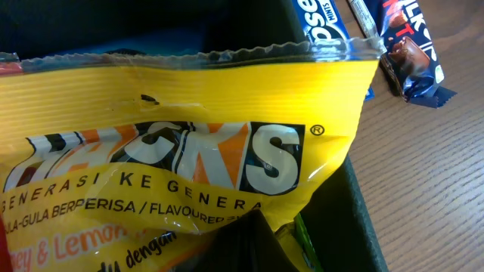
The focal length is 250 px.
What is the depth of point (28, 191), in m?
0.066
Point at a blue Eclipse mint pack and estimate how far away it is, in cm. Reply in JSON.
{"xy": [318, 14], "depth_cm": 13.6}
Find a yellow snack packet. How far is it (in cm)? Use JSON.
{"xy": [156, 144], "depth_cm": 7.0}
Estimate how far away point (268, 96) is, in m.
0.064
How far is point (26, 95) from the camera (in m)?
0.065
